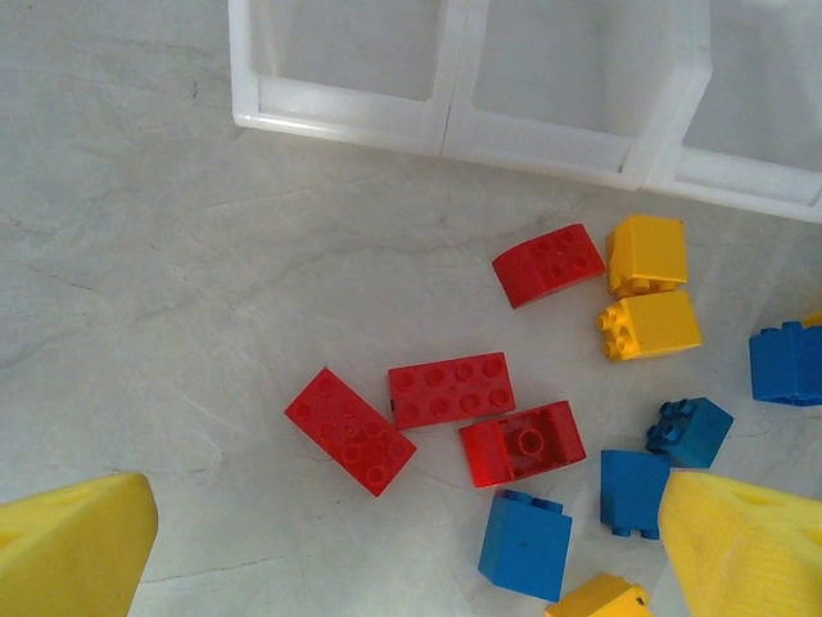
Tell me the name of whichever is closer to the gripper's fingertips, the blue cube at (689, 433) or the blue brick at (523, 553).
blue brick
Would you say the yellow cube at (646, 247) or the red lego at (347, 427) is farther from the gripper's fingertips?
yellow cube
